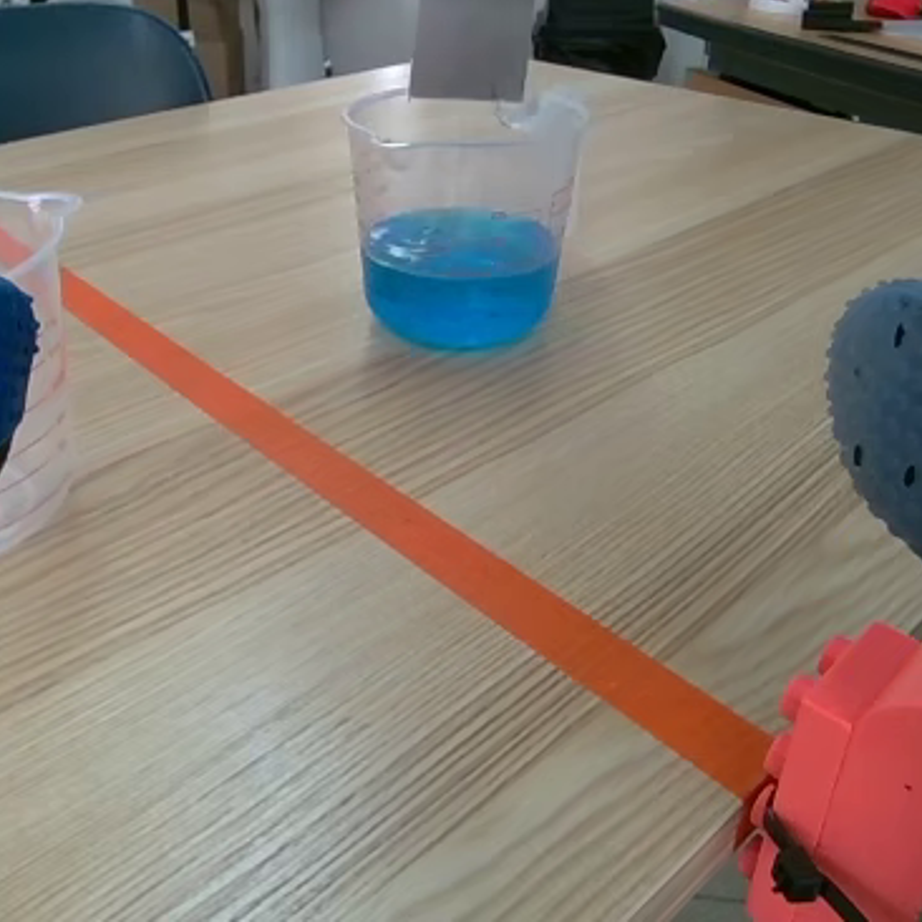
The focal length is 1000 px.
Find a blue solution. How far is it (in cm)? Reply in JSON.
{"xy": [457, 278], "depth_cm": 36.8}
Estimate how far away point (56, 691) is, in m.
0.24
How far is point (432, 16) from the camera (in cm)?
35.8
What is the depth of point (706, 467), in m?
0.32
